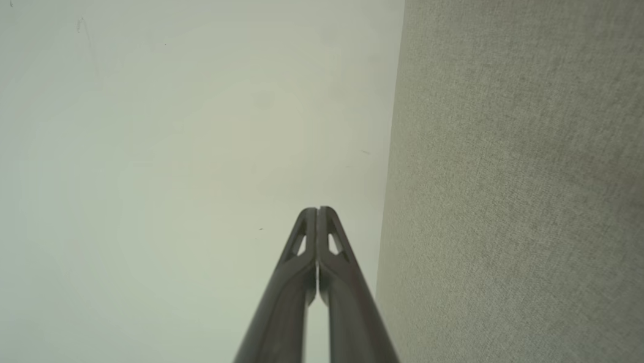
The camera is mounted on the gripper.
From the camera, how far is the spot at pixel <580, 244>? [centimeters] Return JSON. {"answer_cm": 14.2}
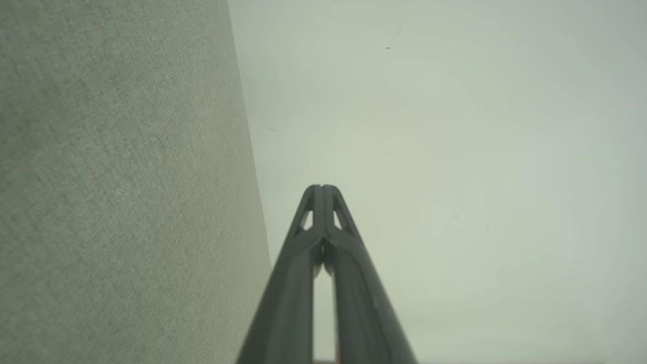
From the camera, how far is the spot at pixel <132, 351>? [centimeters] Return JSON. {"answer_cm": 17.5}
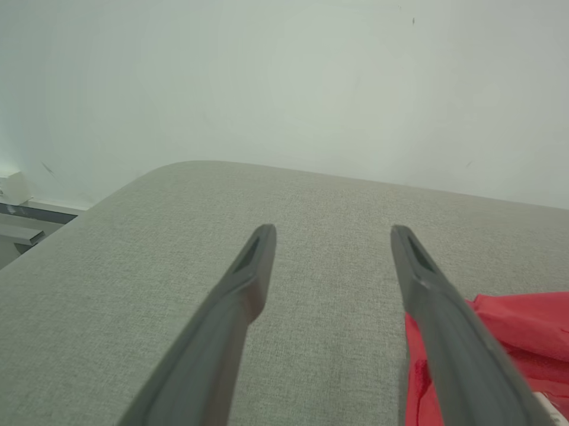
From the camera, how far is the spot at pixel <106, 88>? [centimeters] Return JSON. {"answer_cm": 67.6}
